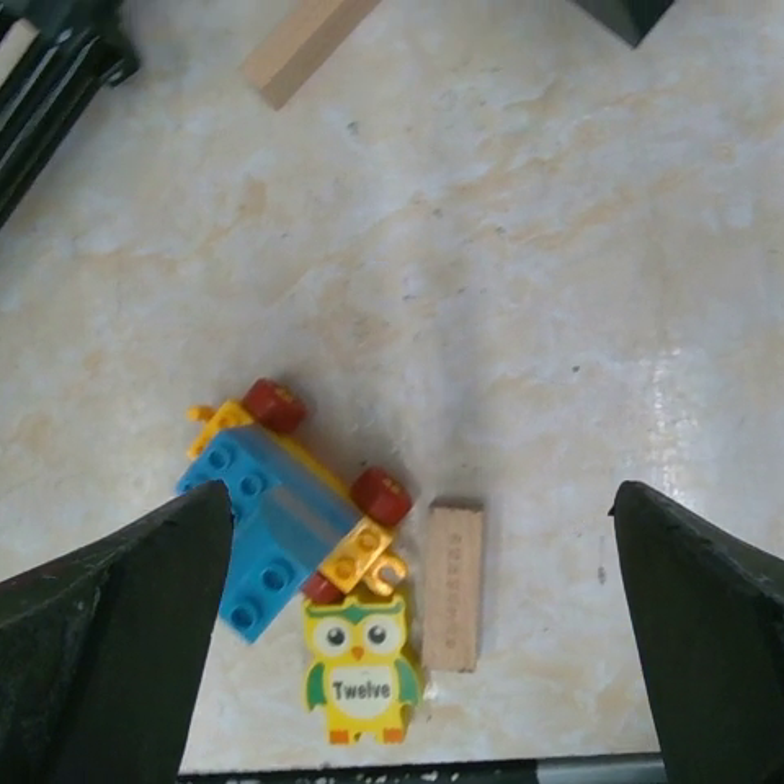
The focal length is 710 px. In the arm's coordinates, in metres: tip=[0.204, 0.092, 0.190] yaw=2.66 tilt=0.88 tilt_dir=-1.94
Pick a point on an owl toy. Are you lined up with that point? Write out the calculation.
Owl toy: at (361, 677)
Spot straight below the gripper: (479, 441)
Gap right in the image: about -0.050 m
Gap up in the image: about -0.106 m
Image right, in the arm's axes = (cos(yaw), sin(yaw)) = (cos(2.66), sin(2.66)) = (-0.886, 0.463)
Image up, in the arm's axes = (-sin(yaw), cos(yaw)) = (-0.463, -0.886)
Move = gap right * image right + gap up * image up = -0.050 * (-0.886, 0.463) + (-0.106) * (-0.463, -0.886) = (0.093, 0.071) m
Goal = tip + move = (0.204, 0.092) + (0.093, 0.071) = (0.297, 0.163) m
Distance to move = sqrt(0.093^2 + 0.071^2) = 0.117 m
Lined up (within 0.02 m)? 0.117 >= 0.02, so no
